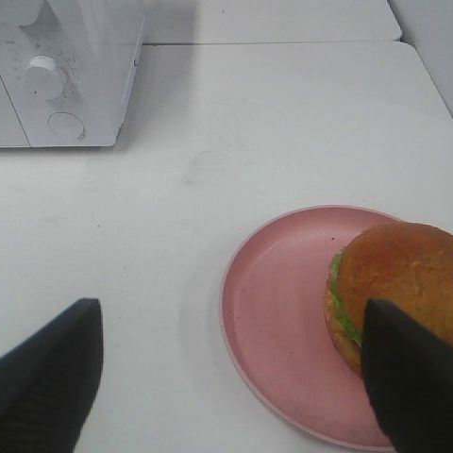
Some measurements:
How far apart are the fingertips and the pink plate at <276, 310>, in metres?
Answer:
0.278 metres
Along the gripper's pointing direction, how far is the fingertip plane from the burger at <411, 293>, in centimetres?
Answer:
15.1 centimetres
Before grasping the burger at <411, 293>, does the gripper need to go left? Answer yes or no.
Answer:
no
